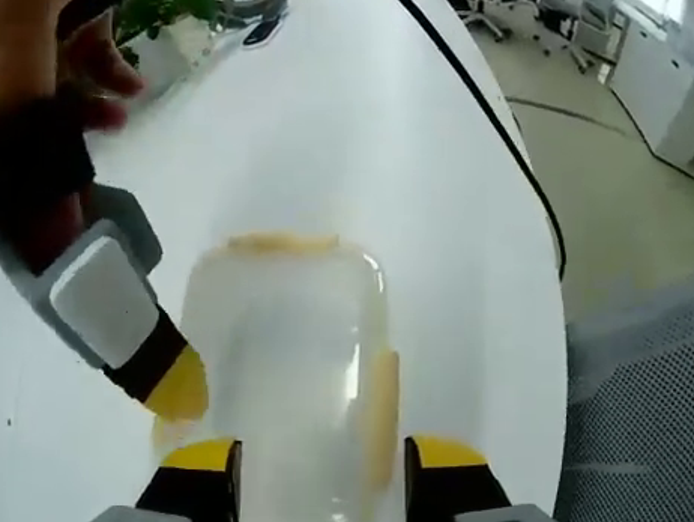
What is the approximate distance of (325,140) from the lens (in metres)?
0.31

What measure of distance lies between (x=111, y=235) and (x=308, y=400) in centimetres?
17.5

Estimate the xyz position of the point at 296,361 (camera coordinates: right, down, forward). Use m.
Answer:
(-0.035, 0.069, 0.210)

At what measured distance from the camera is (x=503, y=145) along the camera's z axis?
11.21 inches

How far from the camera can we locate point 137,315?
6.5 cm

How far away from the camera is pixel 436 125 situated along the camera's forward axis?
304mm

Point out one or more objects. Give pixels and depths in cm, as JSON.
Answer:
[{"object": "container", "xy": [293, 394], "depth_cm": 20.0}]

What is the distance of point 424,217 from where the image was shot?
25.2 cm

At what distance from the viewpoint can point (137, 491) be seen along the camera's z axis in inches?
6.56

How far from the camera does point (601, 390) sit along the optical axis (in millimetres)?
166

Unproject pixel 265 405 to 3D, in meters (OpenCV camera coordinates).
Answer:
(-0.056, 0.098, 0.198)

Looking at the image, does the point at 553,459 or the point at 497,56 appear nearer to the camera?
the point at 553,459

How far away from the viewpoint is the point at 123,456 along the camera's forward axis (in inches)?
7.14

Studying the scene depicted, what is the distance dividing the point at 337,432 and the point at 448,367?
0.09 m

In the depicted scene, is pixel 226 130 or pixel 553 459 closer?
pixel 553 459

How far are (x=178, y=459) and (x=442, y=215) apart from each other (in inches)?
9.51

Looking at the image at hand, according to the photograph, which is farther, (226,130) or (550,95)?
(550,95)

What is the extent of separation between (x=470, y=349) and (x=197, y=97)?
48.3 centimetres
